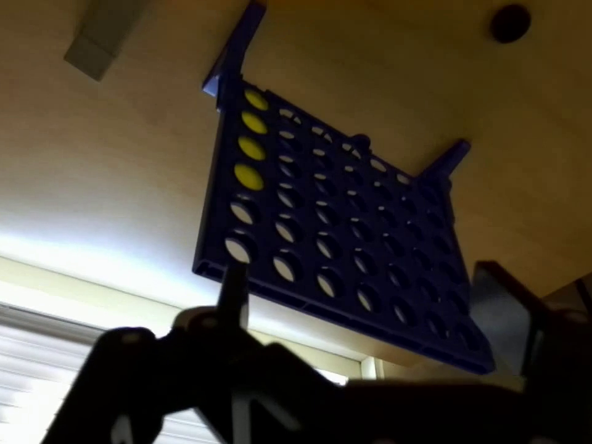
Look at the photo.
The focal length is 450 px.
In this image, the depth of the spot at [242, 207] is roughly 31 centimetres.
The range from the camera to the spot at [75, 90] is 45 centimetres.
In the real scene, the spot at [66, 356] and the spot at [242, 207] are separated by 49 centimetres, point to point.
The depth of the spot at [324, 134] is 42 centimetres.
